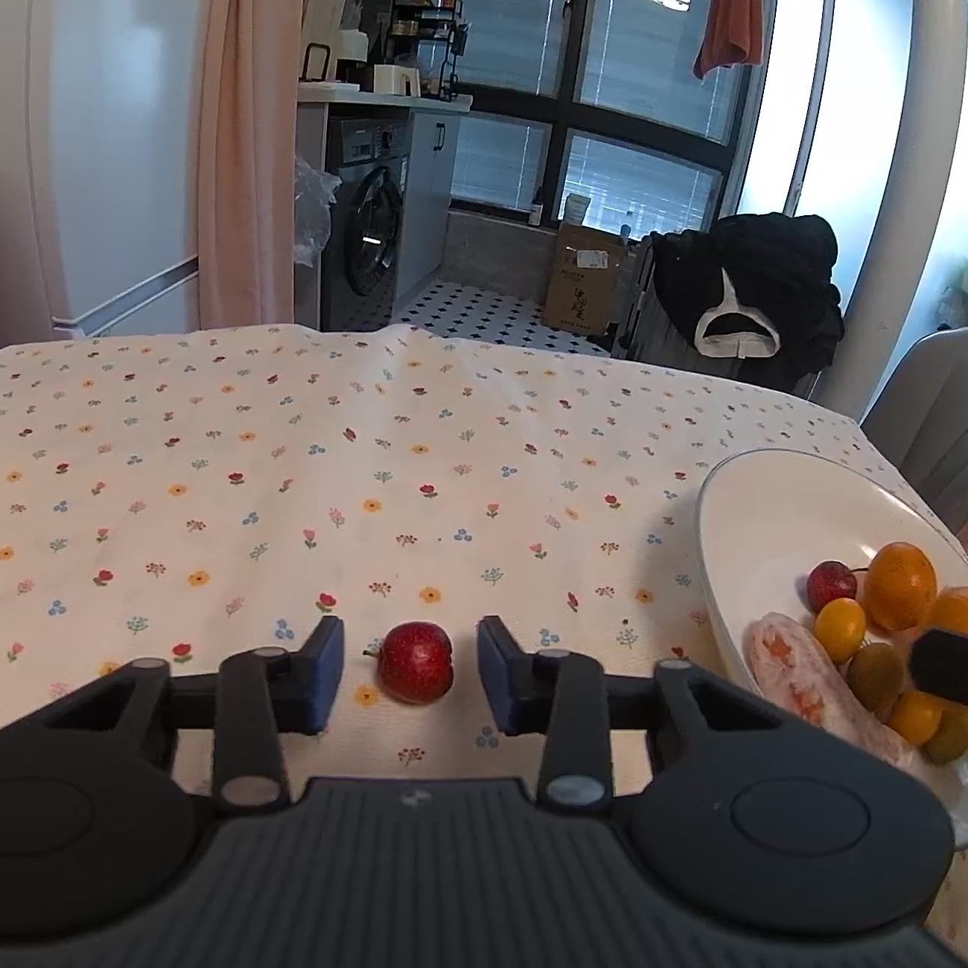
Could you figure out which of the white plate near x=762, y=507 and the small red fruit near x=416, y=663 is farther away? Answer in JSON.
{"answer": "white plate"}
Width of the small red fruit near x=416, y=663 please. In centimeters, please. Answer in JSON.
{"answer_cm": 2.2}
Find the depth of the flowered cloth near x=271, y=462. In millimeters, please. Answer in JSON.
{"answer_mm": 239}
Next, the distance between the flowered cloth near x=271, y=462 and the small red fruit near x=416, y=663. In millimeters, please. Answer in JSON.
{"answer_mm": 125}
